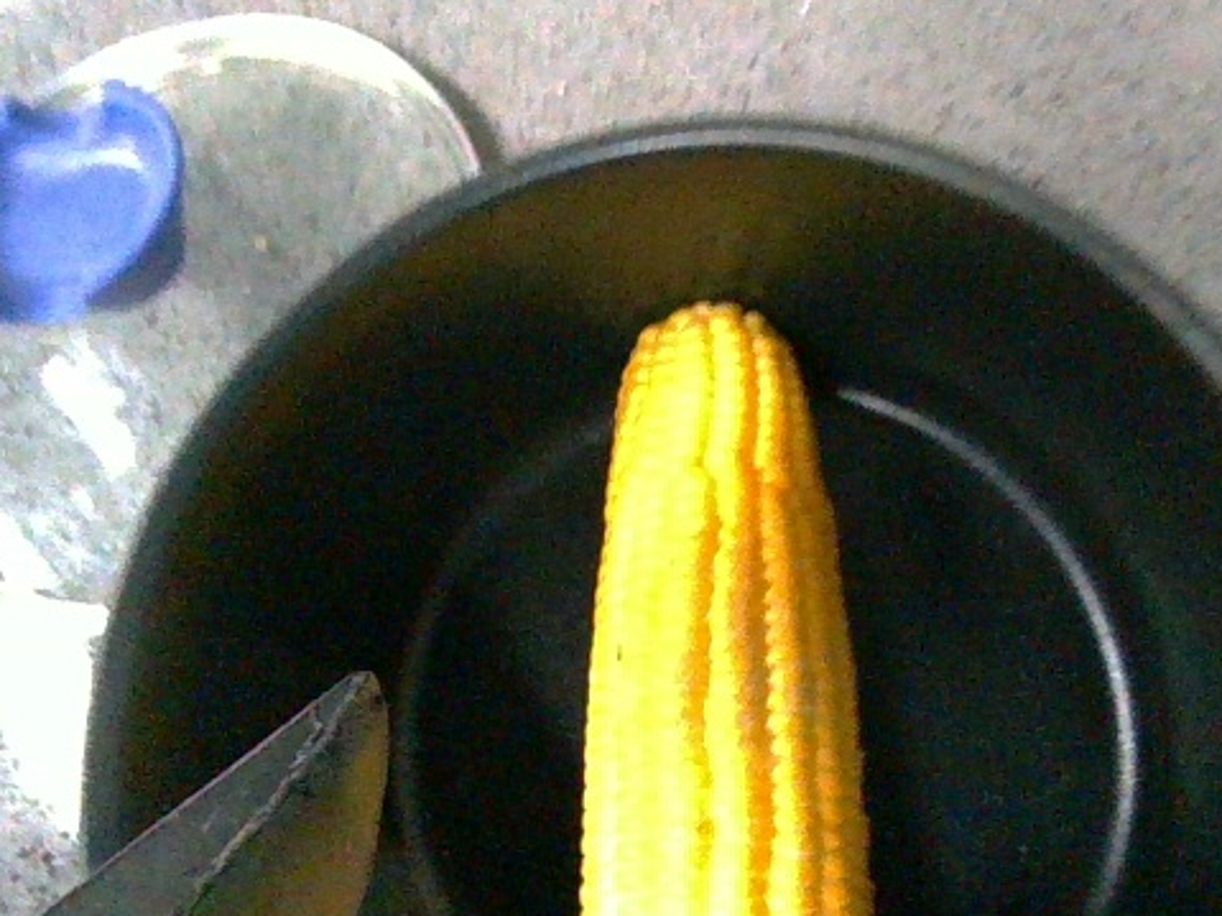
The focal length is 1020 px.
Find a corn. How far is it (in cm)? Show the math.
Pixel: (720, 690)
Edge pixels: (588, 685), (855, 685)
Size in the image = 855 − 588 = 267 px
True size ≈ 4.6 cm
Depth = focal length × true size ÷ size in the image = 1020 × 4.6 ÷ 267 = 17.6 cm
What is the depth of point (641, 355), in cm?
20.0
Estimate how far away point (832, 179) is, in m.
0.160
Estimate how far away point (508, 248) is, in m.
0.174
